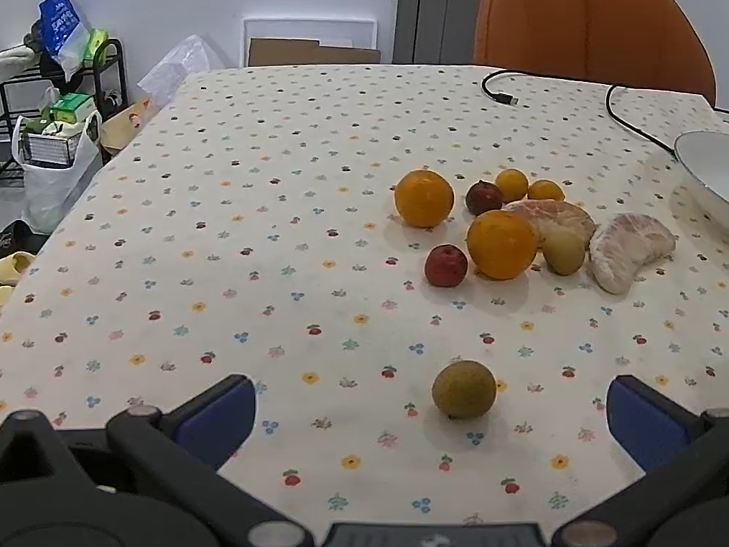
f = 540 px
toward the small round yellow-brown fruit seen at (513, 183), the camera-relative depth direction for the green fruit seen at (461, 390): farther
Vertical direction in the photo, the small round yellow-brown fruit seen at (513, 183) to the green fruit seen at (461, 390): down.
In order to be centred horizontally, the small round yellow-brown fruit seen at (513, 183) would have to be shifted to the left.
